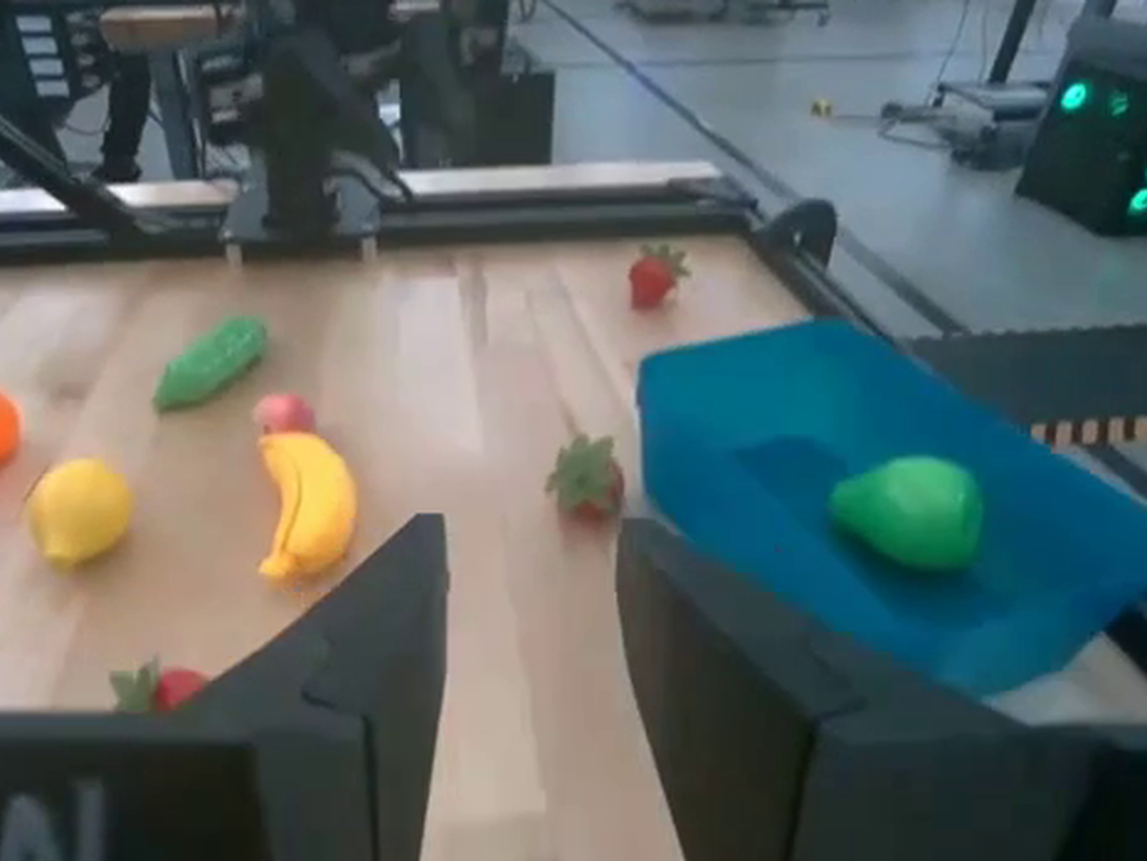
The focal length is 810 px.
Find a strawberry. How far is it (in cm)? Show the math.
Location: (588, 472)
Edges: (548, 478), (622, 478)
Apparent size = 622 − 548 = 74 px
Actual size ≈ 3.6 cm
Depth = focal length × actual size / apparent size = 810 × 3.6 / 74 = 39.4 cm
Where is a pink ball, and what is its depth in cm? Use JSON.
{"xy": [279, 415], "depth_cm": 42.9}
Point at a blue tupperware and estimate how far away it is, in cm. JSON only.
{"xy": [780, 408], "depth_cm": 43.1}
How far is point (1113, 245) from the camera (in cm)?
269.9
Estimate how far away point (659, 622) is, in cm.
9.1
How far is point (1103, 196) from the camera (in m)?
2.764
